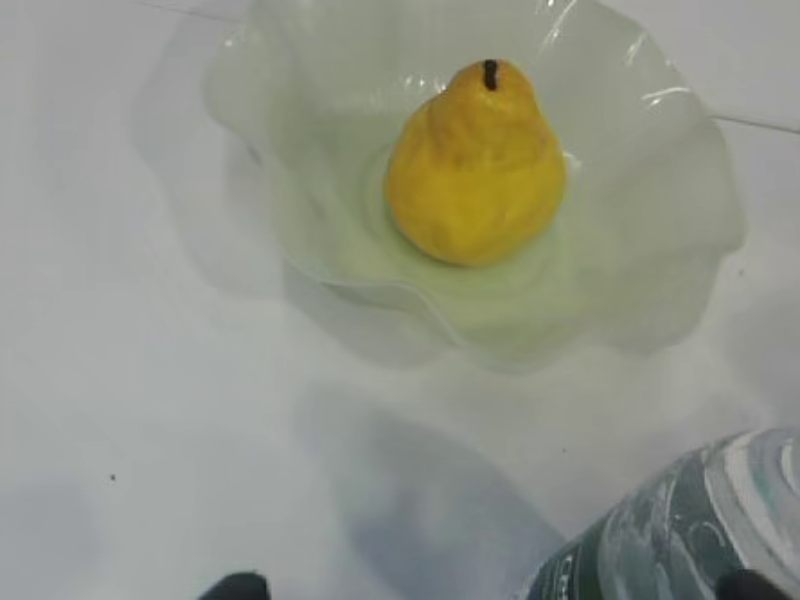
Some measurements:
To grasp the pear, the gripper must open about 7 cm.
The distance between the lens and the plate is 40 cm.
Of the two, the bottle and the pear, the farther is the pear.
